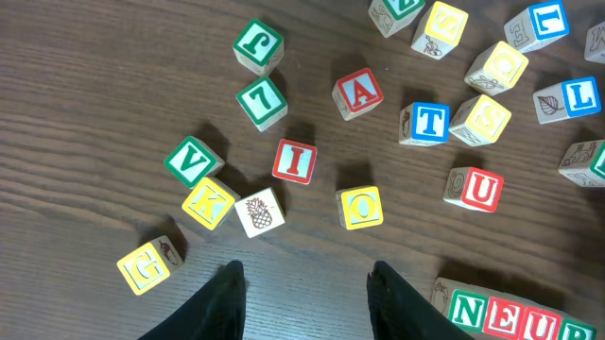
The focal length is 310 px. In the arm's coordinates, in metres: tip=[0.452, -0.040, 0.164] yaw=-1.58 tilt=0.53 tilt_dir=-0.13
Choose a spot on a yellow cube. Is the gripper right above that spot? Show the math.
Yellow cube: pixel (479, 121)
Going straight down, the gripper lands at: (288, 223)
Gap right in the picture ≈ 0.151 m
Gap up in the picture ≈ 0.084 m
Picture right, in the arm's axes = (cos(yaw), sin(yaw)) = (cos(-1.58), sin(-1.58)) = (-0.009, -1.000)
Picture up, in the arm's axes = (-sin(yaw), cos(yaw)) = (1.000, -0.009)
Move = gap right · picture right + gap up · picture up = 0.151 · (-0.009, -1.000) + 0.084 · (1.000, -0.009) = (0.083, -0.152) m
Target = tip + move = (0.452, -0.040) + (0.083, -0.152) = (0.535, -0.192) m
Distance to move = √(0.083² + (-0.152)²) = 0.173 m
Lined up (within 0.02 m)? 0.173 ≥ 0.02, so no
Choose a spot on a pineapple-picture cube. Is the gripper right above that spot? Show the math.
Pineapple-picture cube: pixel (257, 208)
Going straight down, the gripper lands at: (288, 223)
Gap right in the picture ≈ -0.025 m
Gap up in the picture ≈ 0.014 m
Picture right, in the arm's axes = (cos(yaw), sin(yaw)) = (cos(-1.58), sin(-1.58)) = (-0.009, -1.000)
Picture up, in the arm's axes = (-sin(yaw), cos(yaw)) = (1.000, -0.009)
Move = gap right · picture right + gap up · picture up = -0.025 · (-0.009, -1.000) + 0.014 · (1.000, -0.009) = (0.014, 0.025) m
Target = tip + move = (0.452, -0.040) + (0.014, 0.025) = (0.466, -0.015) m
Distance to move = √(0.014² + 0.025²) = 0.029 m
Lined up (within 0.02 m)? 0.029 ≥ 0.02, so no
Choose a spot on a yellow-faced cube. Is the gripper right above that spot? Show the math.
Yellow-faced cube: pixel (357, 199)
Going straight down, the gripper lands at: (288, 223)
Gap right in the picture ≈ 0.052 m
Gap up in the picture ≈ 0.021 m
Picture right, in the arm's axes = (cos(yaw), sin(yaw)) = (cos(-1.58), sin(-1.58)) = (-0.009, -1.000)
Picture up, in the arm's axes = (-sin(yaw), cos(yaw)) = (1.000, -0.009)
Move = gap right · picture right + gap up · picture up = 0.052 · (-0.009, -1.000) + 0.021 · (1.000, -0.009) = (0.021, -0.052) m
Target = tip + move = (0.452, -0.040) + (0.021, -0.052) = (0.473, -0.092) m
Distance to move = √(0.021² + (-0.052)²) = 0.056 m
Lined up (within 0.02 m)? 0.056 ≥ 0.02, so no
